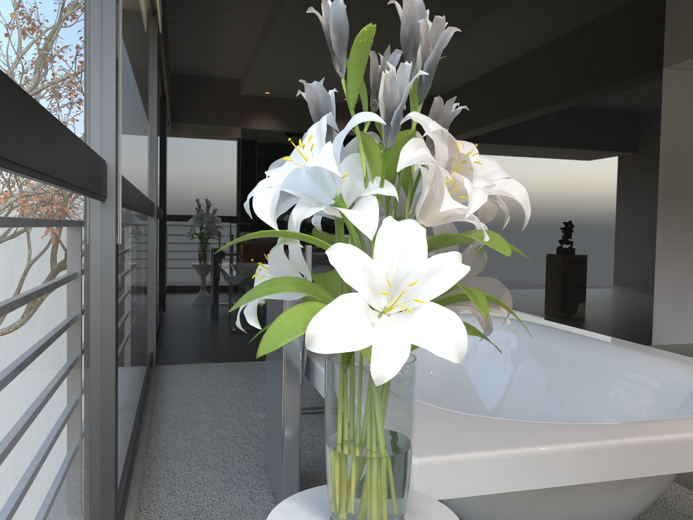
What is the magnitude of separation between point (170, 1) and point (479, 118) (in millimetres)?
2336

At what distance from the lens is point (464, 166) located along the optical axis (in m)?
0.86

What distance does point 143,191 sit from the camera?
3.84m

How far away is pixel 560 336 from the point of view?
259 cm

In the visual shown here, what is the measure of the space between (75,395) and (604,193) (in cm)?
432

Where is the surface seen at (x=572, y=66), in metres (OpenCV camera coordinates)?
(1.79, -1.49, 4.75)

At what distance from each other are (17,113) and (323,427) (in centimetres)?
241

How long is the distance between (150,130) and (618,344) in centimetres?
367

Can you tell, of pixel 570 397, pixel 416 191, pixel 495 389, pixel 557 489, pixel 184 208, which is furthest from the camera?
pixel 184 208

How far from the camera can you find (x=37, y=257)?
5435mm

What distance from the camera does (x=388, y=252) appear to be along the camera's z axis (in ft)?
2.51

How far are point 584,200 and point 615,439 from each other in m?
3.91

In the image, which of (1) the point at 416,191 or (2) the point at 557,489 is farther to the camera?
(2) the point at 557,489

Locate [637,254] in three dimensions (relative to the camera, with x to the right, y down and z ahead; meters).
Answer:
(2.43, 0.01, 5.00)

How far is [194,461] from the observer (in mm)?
2386

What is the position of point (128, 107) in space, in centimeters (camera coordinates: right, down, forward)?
(-115, -77, 316)

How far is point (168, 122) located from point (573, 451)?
3427 mm

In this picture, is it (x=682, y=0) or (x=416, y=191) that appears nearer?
(x=416, y=191)

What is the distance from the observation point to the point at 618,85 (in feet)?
16.0

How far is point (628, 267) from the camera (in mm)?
4977

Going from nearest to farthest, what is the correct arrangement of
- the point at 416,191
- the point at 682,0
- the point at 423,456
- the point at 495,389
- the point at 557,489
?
the point at 416,191 → the point at 423,456 → the point at 557,489 → the point at 495,389 → the point at 682,0

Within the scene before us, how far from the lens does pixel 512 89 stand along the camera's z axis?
4616 millimetres

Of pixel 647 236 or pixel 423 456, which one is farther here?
pixel 647 236
